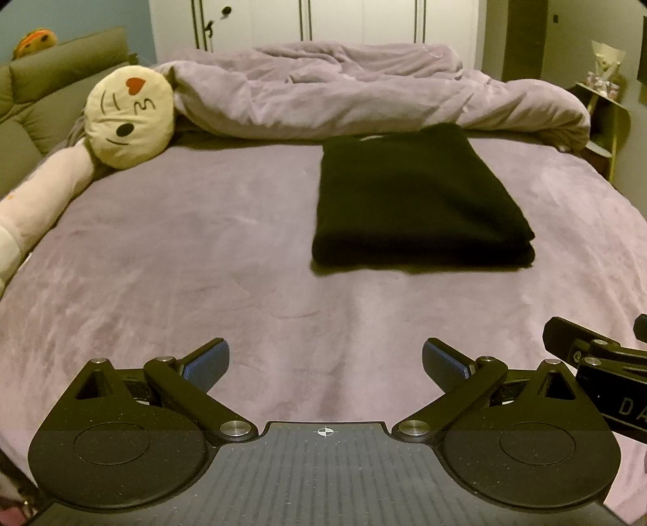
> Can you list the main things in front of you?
Bed, duvet, folded dark cloth, plush toy, side table, white doors
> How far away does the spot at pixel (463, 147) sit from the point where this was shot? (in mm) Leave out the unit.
404
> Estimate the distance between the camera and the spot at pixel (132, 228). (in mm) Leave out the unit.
424
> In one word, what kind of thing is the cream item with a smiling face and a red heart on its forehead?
Plushie
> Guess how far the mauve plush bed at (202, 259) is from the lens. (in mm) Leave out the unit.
360
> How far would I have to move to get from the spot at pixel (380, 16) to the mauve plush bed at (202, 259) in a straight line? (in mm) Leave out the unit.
2159
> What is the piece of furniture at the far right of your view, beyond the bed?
It is a small side table.
